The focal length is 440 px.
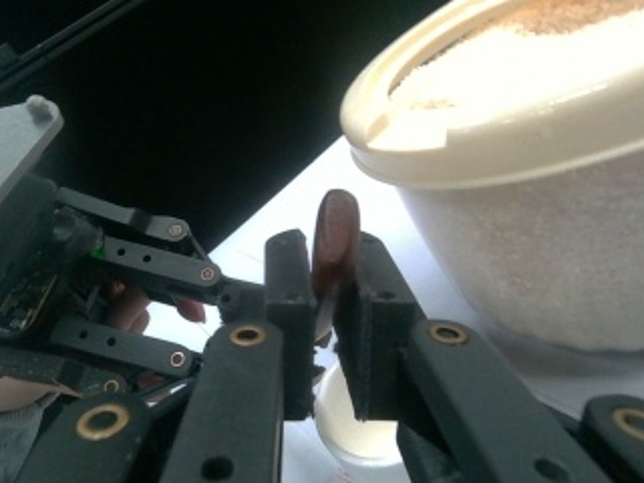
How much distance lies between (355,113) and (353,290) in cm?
14.3

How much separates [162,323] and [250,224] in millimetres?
167

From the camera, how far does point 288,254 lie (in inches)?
3.75

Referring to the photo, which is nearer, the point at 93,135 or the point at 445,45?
the point at 445,45

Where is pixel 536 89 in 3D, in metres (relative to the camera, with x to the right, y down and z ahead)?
(0.065, -0.047, 0.140)

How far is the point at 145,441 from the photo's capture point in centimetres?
5.3

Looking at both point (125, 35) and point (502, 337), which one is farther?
point (125, 35)

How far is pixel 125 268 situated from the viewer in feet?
0.516

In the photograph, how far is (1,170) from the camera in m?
0.119

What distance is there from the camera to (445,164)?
0.157 m

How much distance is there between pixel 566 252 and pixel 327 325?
0.395 ft

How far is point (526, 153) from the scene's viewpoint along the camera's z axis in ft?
0.464

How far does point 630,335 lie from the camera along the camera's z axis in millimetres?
195

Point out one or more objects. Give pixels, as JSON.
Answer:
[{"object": "small pale round cup", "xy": [355, 429]}]

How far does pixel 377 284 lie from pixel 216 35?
1.186 m

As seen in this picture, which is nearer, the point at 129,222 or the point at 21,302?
the point at 21,302

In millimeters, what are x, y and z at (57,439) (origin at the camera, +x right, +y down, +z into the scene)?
(-32, 24, 50)

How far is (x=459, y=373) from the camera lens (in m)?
0.063
